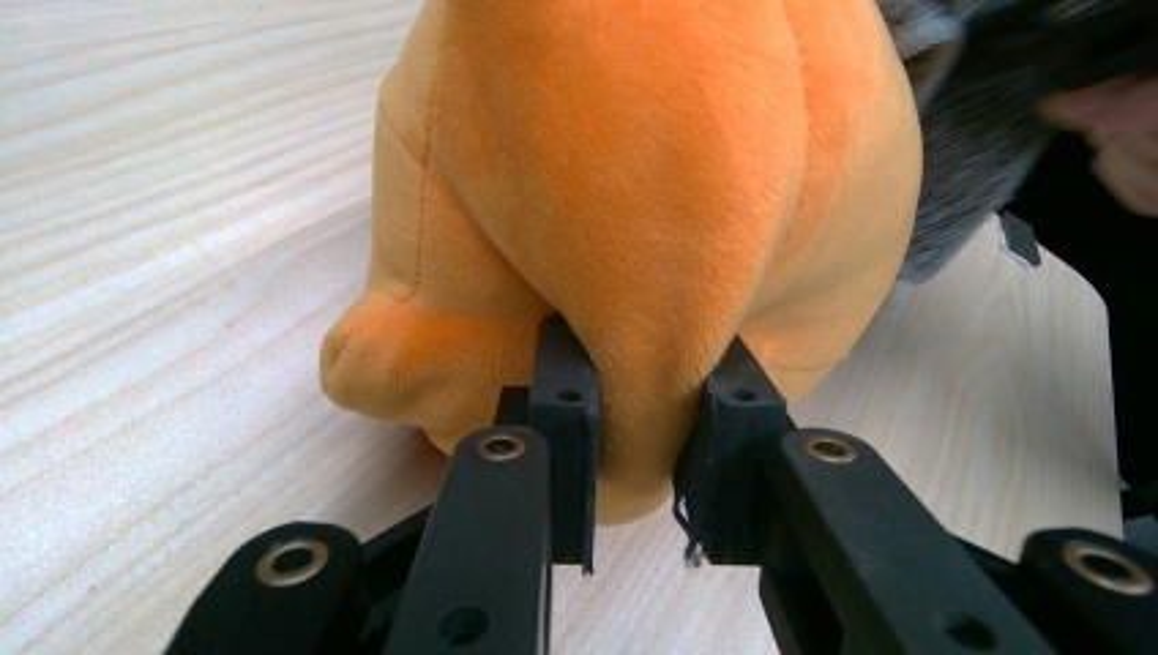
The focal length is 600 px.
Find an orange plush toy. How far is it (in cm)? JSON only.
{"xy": [648, 154], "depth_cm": 7.5}
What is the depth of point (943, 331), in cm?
27.0
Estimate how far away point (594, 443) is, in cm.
7.9
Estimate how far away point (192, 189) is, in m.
0.170
